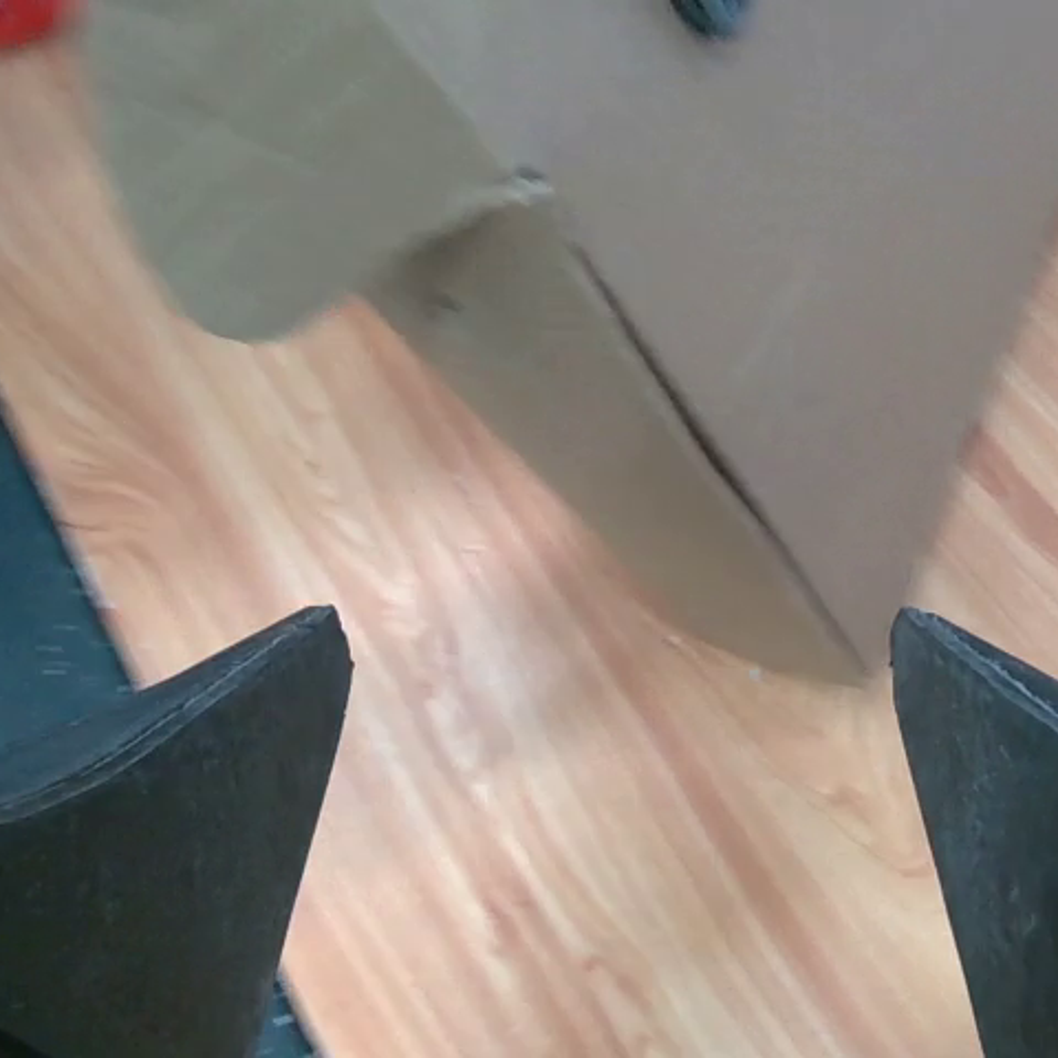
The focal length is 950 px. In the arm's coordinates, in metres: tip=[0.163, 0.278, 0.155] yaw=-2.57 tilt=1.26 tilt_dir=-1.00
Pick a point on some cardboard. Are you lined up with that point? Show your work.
Cardboard: at (735, 221)
Going straight down, the gripper lands at: (619, 764)
Offset right in the image ≈ 0.025 m
Offset up in the image ≈ 0.069 m
Image right, in the arm's axes = (cos(yaw), sin(yaw)) = (cos(-2.57), sin(-2.57)) = (-0.841, -0.541)
Image up, in the arm's axes = (-sin(yaw), cos(yaw)) = (0.541, -0.841)
Move = offset right × image right + offset up × image up = 0.025 × (-0.841, -0.541) + 0.069 × (0.541, -0.841) = (0.016, -0.072) m
Target = tip + move = (0.163, 0.278) + (0.016, -0.072) = (0.179, 0.206) m
Length of the move = √(0.016² + (-0.072)²) = 0.074 m
Lined up (within 0.02 m)? 0.074 ≥ 0.02, so no
